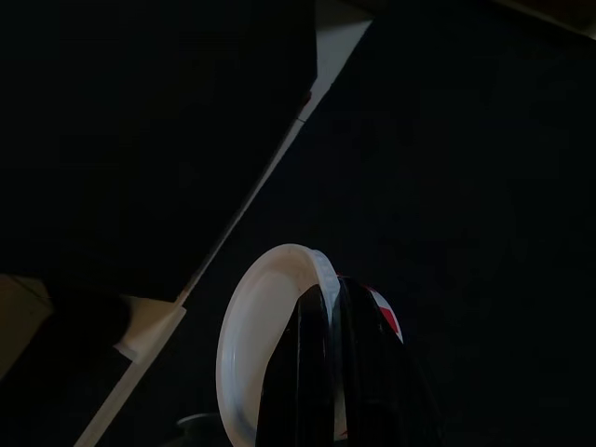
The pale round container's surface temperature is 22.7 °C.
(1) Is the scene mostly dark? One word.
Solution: Yes
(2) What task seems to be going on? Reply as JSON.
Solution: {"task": "gripping a round container by its rim"}
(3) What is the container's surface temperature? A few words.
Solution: 22.7 °C
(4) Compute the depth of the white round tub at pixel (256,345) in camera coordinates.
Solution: Approximately 147 millimetres.
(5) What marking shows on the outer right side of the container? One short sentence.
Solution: It has a red and white marking.
